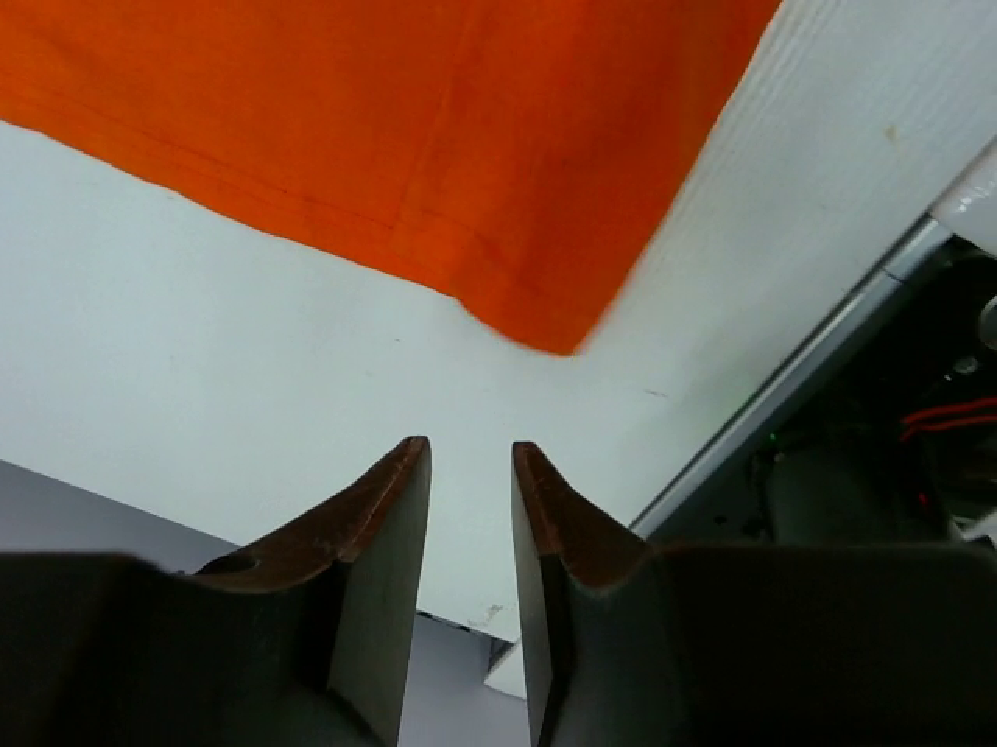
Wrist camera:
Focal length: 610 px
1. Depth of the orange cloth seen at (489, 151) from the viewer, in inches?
That's 7.7 in.
